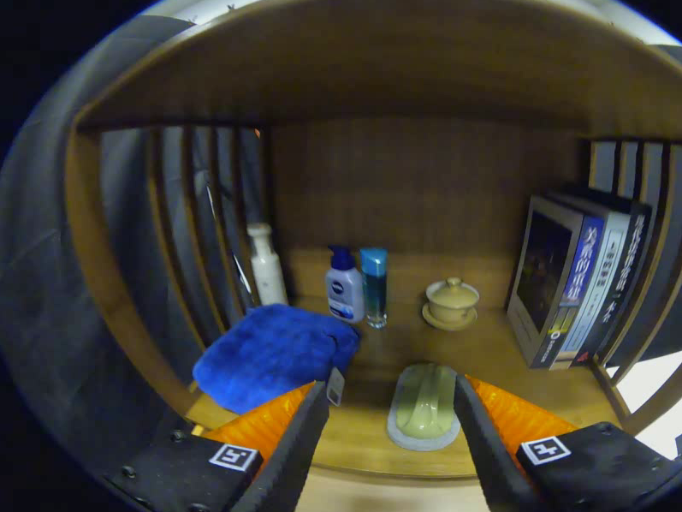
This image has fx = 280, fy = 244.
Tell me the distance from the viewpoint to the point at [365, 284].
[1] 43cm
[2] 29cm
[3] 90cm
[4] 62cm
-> 1
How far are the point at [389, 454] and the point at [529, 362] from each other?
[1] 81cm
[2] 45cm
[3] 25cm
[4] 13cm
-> 3
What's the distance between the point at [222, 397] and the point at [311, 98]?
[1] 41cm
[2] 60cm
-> 1
